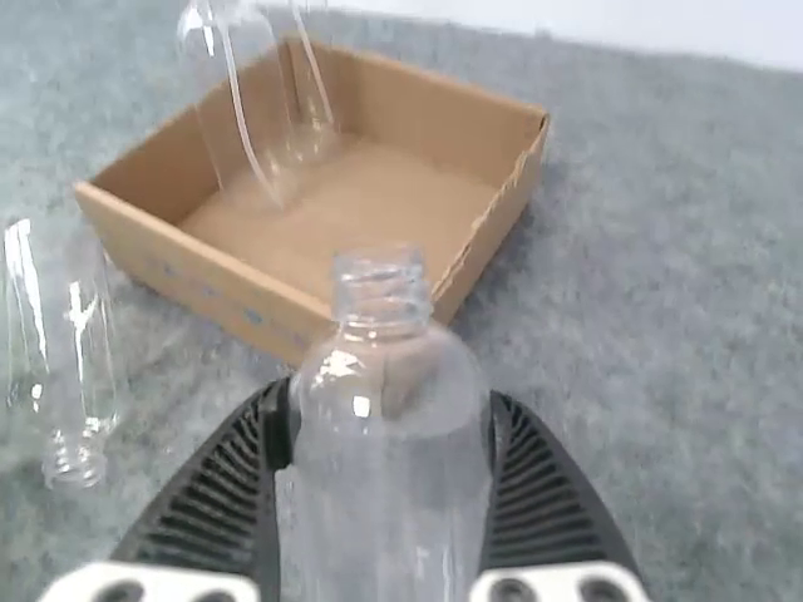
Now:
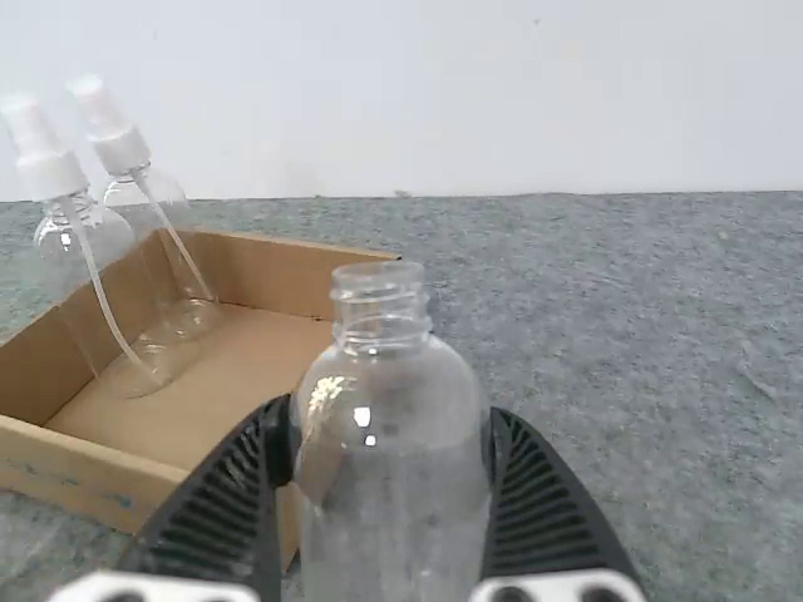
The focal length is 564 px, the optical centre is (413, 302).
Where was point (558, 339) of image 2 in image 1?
[700, 231]
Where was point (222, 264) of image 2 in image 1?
[350, 88]
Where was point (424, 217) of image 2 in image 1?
[566, 67]
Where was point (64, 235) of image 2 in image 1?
[207, 28]
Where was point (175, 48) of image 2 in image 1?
out of view
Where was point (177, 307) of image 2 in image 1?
[300, 129]
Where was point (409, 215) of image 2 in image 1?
[549, 61]
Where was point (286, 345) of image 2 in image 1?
[407, 188]
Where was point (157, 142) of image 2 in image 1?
out of view
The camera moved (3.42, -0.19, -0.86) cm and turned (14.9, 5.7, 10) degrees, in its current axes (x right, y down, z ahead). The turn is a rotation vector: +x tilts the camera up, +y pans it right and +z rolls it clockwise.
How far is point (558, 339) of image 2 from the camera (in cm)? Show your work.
In image 1: (700, 231)
Lens distortion: small
Without the rotation = (700, 231) rotated by (-14.9, -5.7, -10) degrees = (627, 336)
Parallax in x = 627 - 558 = 69 px
Pixels from centre = 627 - 413 = 214 px
Depth = (focal length * move right - pixels from centre * move ahead) / parallax = (564 * 3.42 - 214 * (-0.86)) / 69 = (1928.88 - (-184.04)) / 69 = 2112.92 / 69 = 30.6 cm
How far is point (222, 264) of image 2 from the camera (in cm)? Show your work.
In image 1: (350, 88)
Lens distortion: small
Without the rotation = (350, 88) rotated by (-14.9, -5.7, -10) degrees = (275, 259)
Parallax in x = 275 - 222 = 53 px
Pixels from centre = 275 - 413 = -138 px
Depth = (focal length * move right - pixels from centre * move ahead) / parallax = (564 * 3.42 - (-138) * (-0.86)) / 53 = (1928.88 - 118.68) / 53 = 1810.2 / 53 = 34.2 cm
